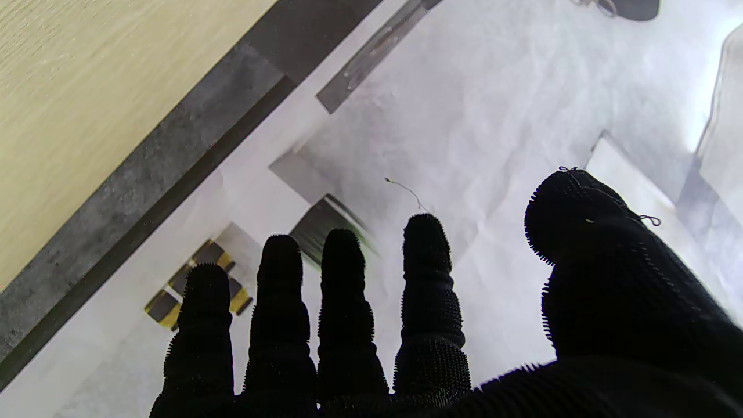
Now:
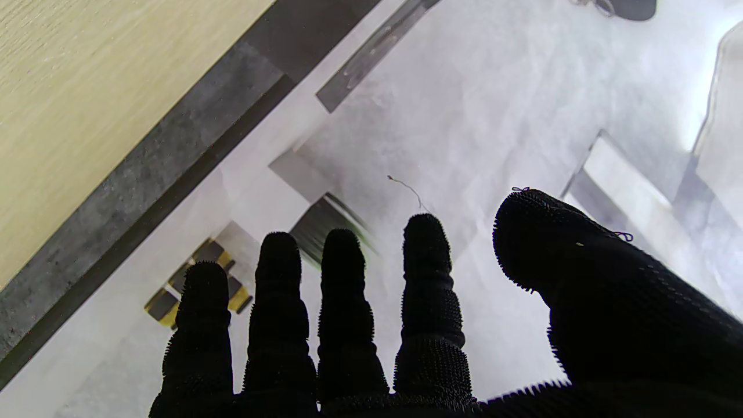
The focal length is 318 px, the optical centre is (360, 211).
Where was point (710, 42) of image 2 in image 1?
[714, 43]
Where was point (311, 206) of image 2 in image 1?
[311, 208]
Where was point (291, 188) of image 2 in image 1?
[291, 190]
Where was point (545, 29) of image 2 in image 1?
[546, 30]
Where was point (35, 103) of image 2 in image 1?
[34, 104]
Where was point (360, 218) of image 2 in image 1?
[360, 219]
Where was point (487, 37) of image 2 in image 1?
[489, 38]
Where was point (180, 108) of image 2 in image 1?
[180, 109]
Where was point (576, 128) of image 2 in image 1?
[578, 128]
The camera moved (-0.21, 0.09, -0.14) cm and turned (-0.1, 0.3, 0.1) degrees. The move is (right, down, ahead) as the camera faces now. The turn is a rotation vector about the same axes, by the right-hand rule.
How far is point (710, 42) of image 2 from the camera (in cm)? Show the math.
In image 1: (714, 43)
Lens distortion: too large to triangulate
Depth ≈ 65.9 cm
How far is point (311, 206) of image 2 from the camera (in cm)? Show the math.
In image 1: (311, 208)
Lens distortion: small
With the camera's turn undone = (311, 208) rotated by (0.1, -0.3, -0.1) degrees = (309, 208)
Disparity in x = 309 - 311 = -2 px, too small to triangulate
Depth ≈ 43.0 cm
